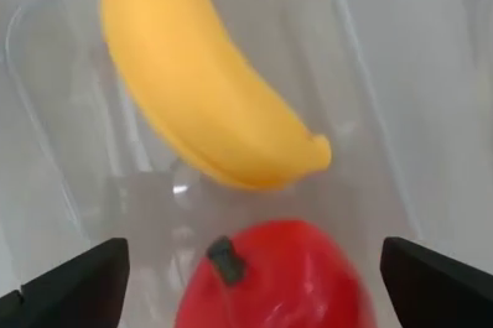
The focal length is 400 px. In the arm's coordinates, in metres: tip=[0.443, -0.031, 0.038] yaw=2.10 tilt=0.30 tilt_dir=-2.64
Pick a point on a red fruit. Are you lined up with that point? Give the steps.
Red fruit: pixel (275, 312)
Going straight down, the gripper lands at: (259, 259)
Offset right in the image ≈ 0.002 m
Offset up in the image ≈ -0.008 m
Image right, in the arm's axes = (cos(yaw), sin(yaw)) = (cos(2.10), sin(2.10)) = (-0.505, 0.863)
Image up, in the arm's axes = (-sin(yaw), cos(yaw)) = (-0.863, -0.505)
Move = offset right × image right + offset up × image up = 0.002 × (-0.505, 0.863) + (-0.008) × (-0.863, -0.505) = (0.006, 0.006) m
Goal = tip + move = (0.443, -0.031) + (0.006, 0.006) = (0.449, -0.025) m
Length of the move = √(0.006² + 0.006²) = 0.008 m
Lined up (within 0.02 m)? 0.008 < 0.02, so yes
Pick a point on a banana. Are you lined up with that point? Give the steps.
Banana: pixel (200, 81)
Going straight down, the gripper lands at: (259, 259)
Offset right in the image ≈ -0.016 m
Offset up in the image ≈ 0.046 m
Image right, in the arm's axes = (cos(yaw), sin(yaw)) = (cos(2.10), sin(2.10)) = (-0.505, 0.863)
Image up, in the arm's axes = (-sin(yaw), cos(yaw)) = (-0.863, -0.505)
Move = offset right × image right + offset up × image up = -0.016 × (-0.505, 0.863) + 0.046 × (-0.863, -0.505) = (-0.032, -0.037) m
Goal = tip + move = (0.443, -0.031) + (-0.032, -0.037) = (0.411, -0.068) m
Length of the move = √((-0.032)² + (-0.037)²) = 0.049 m
Lined up (within 0.02 m)? 0.049 ≥ 0.02, so no
